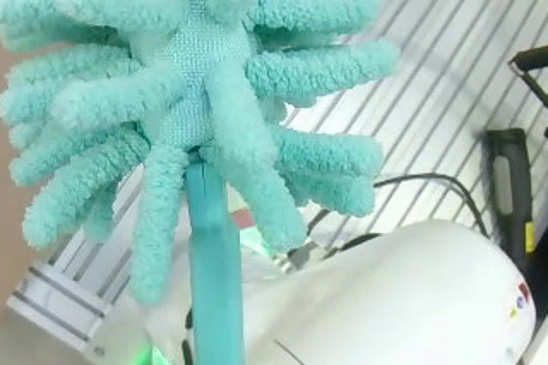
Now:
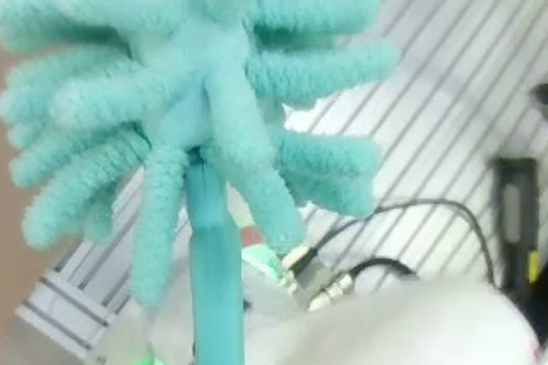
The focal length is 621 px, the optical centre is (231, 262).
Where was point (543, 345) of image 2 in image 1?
[544, 313]
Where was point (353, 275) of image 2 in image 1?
[346, 250]
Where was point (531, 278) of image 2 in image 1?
[528, 249]
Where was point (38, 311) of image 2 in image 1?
[33, 304]
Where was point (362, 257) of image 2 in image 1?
[355, 235]
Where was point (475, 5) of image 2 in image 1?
out of view
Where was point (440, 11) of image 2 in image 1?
out of view
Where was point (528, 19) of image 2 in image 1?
out of view
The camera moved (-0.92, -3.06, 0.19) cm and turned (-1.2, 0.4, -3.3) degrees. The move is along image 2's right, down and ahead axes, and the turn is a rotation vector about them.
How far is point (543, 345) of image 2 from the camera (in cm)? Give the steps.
Same point in image 1: (544, 313)
Lens distortion: too large to triangulate
Estimated depth ≈ 71.2 cm
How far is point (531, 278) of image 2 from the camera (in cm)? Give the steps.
Same point in image 1: (528, 249)
Lens distortion: too large to triangulate
Estimated depth ≈ 73.7 cm
